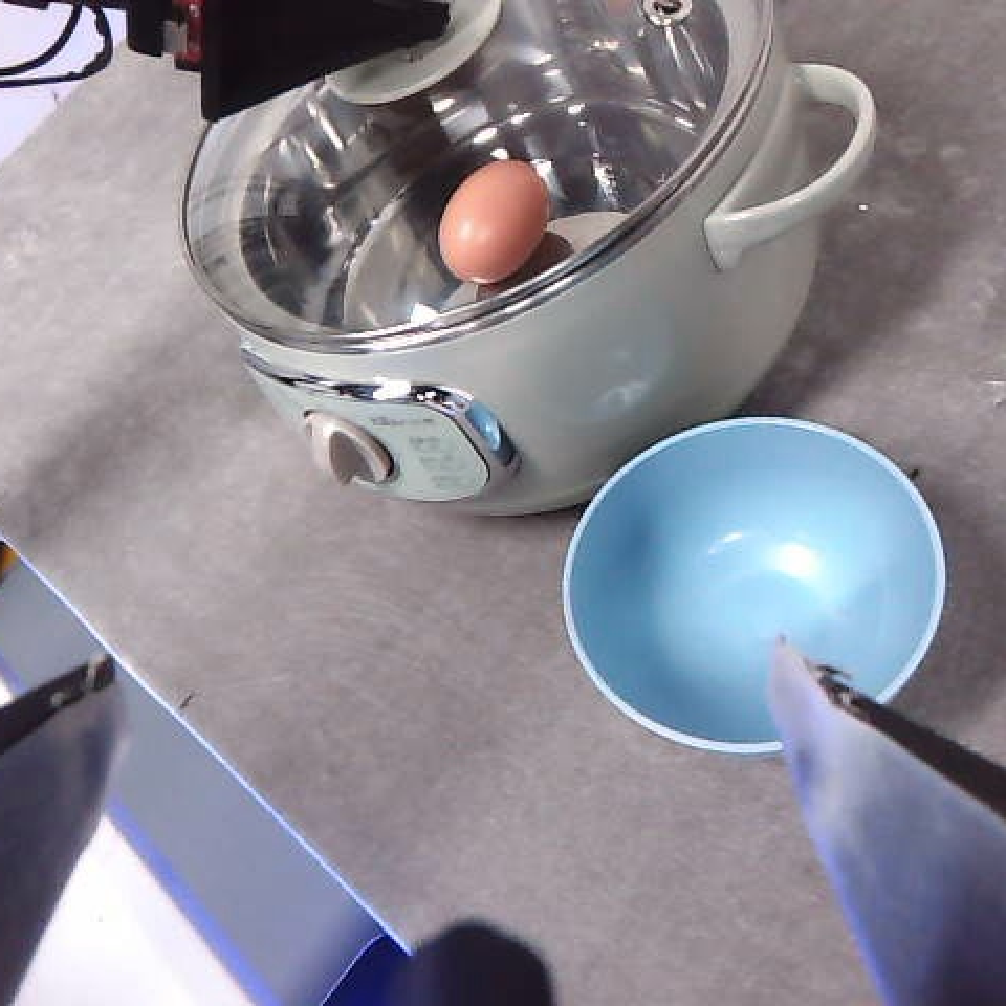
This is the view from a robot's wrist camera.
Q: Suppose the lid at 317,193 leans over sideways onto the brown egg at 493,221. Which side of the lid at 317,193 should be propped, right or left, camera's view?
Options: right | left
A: right
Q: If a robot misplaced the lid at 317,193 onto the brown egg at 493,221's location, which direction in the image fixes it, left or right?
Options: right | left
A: left
